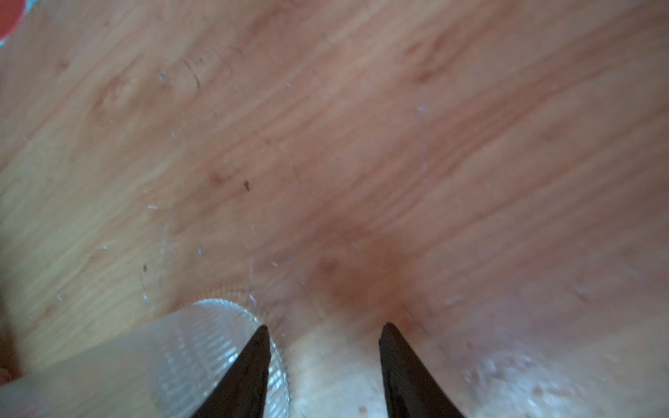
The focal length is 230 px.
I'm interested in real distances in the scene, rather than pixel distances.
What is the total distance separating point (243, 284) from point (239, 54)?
0.131m

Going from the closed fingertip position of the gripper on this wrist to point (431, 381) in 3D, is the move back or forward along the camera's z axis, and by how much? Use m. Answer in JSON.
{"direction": "back", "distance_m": 0.029}

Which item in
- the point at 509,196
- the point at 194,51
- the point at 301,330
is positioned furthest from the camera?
the point at 194,51

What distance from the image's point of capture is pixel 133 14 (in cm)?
18.2

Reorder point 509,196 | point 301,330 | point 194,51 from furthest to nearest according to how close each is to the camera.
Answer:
point 194,51 → point 301,330 → point 509,196

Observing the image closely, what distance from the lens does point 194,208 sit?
146 mm

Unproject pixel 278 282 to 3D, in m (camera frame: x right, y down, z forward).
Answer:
(-0.026, 0.040, 0.124)

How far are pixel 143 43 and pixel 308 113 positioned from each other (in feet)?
0.498

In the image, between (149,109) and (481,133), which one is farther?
(149,109)

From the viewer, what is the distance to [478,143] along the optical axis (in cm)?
10.2

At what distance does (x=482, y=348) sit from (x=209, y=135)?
176 millimetres

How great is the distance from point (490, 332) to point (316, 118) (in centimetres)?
12.1

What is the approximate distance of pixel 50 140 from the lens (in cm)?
20.1

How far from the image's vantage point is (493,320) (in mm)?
94

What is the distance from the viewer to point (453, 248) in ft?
0.331

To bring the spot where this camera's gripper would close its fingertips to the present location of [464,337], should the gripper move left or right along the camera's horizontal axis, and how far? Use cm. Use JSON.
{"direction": "right", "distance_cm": 5.8}

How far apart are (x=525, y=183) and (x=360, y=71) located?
0.089 m

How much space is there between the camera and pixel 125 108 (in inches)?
6.88

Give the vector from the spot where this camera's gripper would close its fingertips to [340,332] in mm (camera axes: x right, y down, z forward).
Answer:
(8, 8, 18)

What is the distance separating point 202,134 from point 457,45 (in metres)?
0.148

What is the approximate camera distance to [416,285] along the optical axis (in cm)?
10.4

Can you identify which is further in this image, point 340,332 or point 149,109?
point 149,109

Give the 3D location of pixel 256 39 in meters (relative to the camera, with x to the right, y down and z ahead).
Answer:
(-0.043, -0.093, 0.144)

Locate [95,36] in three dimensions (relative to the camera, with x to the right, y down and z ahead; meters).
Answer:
(-0.192, -0.129, 0.194)

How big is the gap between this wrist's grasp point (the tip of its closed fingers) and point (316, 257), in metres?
0.035

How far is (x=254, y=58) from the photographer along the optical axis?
0.468 ft
